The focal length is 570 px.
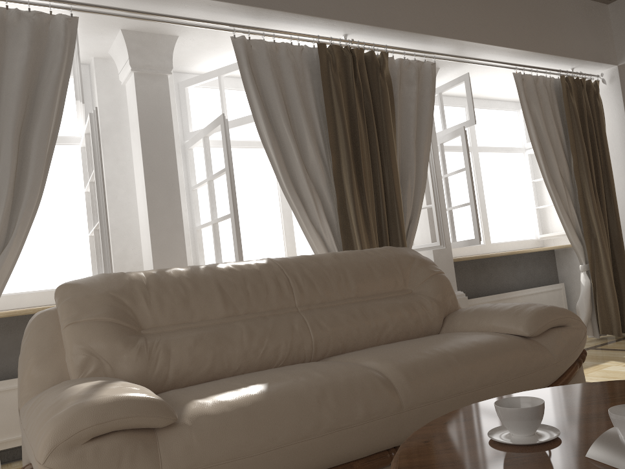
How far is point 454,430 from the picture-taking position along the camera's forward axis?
4.41 ft

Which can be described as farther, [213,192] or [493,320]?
[213,192]

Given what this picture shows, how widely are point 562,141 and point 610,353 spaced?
5.79 feet

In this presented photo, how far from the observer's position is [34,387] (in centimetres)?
192

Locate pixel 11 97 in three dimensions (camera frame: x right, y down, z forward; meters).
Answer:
(-1.38, -0.63, 2.65)

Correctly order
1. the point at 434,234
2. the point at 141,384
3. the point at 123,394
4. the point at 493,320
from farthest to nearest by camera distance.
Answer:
the point at 434,234
the point at 493,320
the point at 141,384
the point at 123,394

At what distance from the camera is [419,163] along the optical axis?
392 cm

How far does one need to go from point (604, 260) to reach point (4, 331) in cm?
429

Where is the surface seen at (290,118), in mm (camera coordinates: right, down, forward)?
(-134, -699, 3460)

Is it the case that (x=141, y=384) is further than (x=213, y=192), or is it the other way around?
(x=213, y=192)

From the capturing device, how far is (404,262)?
2803 mm

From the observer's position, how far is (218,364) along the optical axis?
210 cm

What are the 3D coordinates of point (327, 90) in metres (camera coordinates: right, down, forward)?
(0.09, -0.88, 3.50)

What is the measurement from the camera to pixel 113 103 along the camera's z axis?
362 centimetres

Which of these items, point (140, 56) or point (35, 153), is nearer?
point (35, 153)

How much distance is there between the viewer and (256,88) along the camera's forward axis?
3306 mm

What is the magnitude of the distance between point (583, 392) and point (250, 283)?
1.30m

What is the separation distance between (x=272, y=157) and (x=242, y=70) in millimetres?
519

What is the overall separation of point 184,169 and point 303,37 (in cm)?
118

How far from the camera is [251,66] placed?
335 centimetres

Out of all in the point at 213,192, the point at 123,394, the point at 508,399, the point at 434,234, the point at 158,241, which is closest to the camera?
the point at 508,399

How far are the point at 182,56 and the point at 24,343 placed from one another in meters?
2.27

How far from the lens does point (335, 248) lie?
3.44 meters
